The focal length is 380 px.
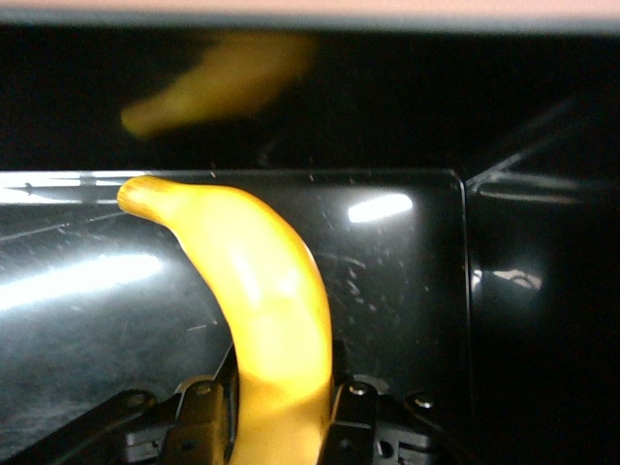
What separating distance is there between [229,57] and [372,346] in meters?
0.133

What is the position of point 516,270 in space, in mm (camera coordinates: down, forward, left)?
(14, 150, -82)

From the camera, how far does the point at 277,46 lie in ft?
0.306

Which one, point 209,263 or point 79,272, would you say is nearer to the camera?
point 209,263

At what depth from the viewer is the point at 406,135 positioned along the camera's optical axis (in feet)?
0.482

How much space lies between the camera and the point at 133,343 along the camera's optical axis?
16.8 cm

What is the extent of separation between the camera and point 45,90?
0.109m

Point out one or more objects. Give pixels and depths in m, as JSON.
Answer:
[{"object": "banana", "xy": [262, 291], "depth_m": 0.125}, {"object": "glossy box floor", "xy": [406, 291], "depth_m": 0.177}]

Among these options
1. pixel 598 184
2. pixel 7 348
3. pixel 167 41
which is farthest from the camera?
pixel 7 348

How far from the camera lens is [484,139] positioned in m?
0.151

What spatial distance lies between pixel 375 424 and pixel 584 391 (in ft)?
0.242

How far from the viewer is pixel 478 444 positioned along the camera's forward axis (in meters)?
0.094

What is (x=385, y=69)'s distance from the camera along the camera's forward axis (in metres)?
0.104

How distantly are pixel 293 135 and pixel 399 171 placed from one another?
0.204 ft

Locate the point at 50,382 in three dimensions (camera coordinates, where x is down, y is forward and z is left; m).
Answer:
(0.064, 0.164, 0.116)

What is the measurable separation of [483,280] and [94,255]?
6.99 inches

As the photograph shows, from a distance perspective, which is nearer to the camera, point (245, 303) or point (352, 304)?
point (245, 303)

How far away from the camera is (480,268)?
17.3 cm
